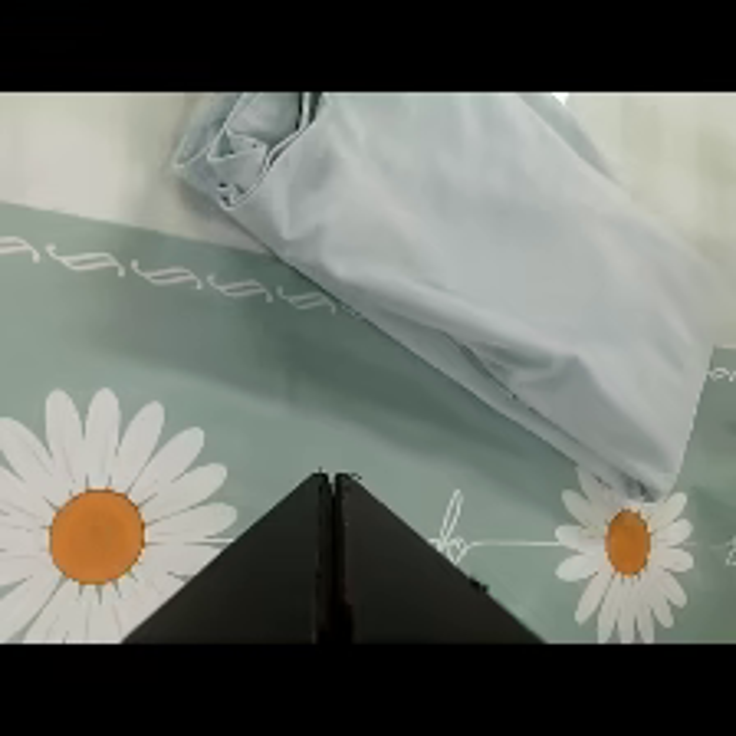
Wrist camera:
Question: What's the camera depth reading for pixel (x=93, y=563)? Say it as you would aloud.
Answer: thirty-two centimetres

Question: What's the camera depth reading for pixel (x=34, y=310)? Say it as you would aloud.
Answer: thirty-one centimetres

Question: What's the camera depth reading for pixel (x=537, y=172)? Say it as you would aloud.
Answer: forty-seven centimetres

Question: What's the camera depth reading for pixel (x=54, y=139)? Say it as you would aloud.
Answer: thirty-three centimetres

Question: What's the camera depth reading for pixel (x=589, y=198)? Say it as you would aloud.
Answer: forty-nine centimetres

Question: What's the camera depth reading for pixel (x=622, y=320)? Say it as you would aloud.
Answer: forty-nine centimetres

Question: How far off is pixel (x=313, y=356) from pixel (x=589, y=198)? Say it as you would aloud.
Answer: twenty-three centimetres

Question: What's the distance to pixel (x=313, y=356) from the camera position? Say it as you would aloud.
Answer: thirty-eight centimetres

